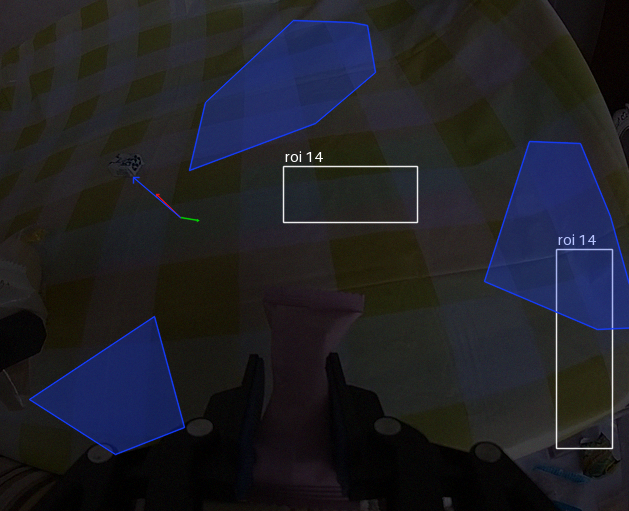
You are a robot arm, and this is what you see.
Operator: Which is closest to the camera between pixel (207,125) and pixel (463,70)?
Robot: pixel (463,70)
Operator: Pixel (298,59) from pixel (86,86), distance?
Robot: around 33.9 centimetres
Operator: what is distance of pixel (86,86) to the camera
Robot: around 38.1 centimetres
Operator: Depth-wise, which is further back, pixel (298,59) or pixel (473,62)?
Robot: pixel (298,59)
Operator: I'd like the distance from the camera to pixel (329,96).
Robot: around 30.3 centimetres
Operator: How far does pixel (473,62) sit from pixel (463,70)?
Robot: around 1.3 centimetres
